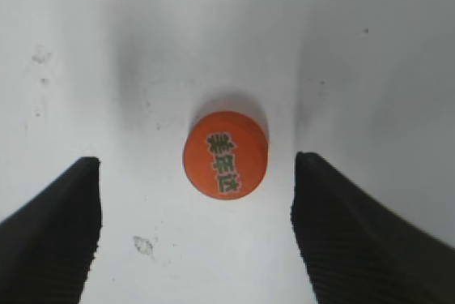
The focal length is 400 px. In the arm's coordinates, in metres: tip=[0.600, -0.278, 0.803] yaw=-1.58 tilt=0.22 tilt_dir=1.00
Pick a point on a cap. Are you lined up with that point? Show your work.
Cap: pixel (225, 155)
Where the gripper would land: (201, 174)
Error right in the picture ≈ 0.007 m
Error up in the picture ≈ 0.008 m
Picture right, in the arm's axes = (cos(yaw), sin(yaw)) = (cos(-1.58), sin(-1.58)) = (-0.009, -1.000)
Picture up, in the arm's axes = (-sin(yaw), cos(yaw)) = (1.000, -0.009)
Move = error right × picture right + error up × picture up = 0.007 × (-0.009, -1.000) + 0.008 × (1.000, -0.009) = (0.008, -0.007) m
Target = tip + move = (0.600, -0.278) + (0.008, -0.007) = (0.608, -0.285) m
Distance to move = √(0.008² + (-0.007)²) = 0.011 m
Lined up (within 0.02 m)? 0.011 < 0.02, so yes
